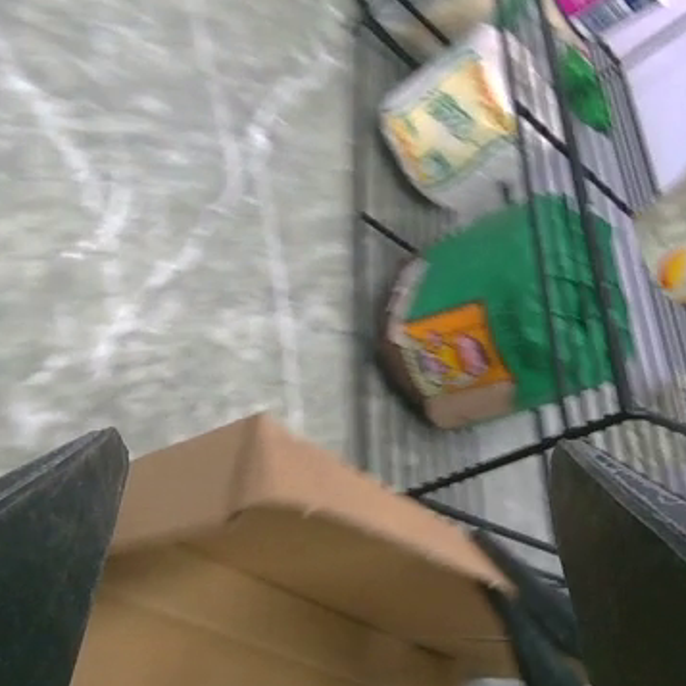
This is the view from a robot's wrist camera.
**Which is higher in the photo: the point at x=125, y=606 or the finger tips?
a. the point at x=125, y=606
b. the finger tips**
b

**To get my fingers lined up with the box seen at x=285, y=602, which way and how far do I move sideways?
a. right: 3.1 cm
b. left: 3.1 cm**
b

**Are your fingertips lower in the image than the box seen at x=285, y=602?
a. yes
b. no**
b

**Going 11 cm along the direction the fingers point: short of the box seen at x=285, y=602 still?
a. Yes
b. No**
b

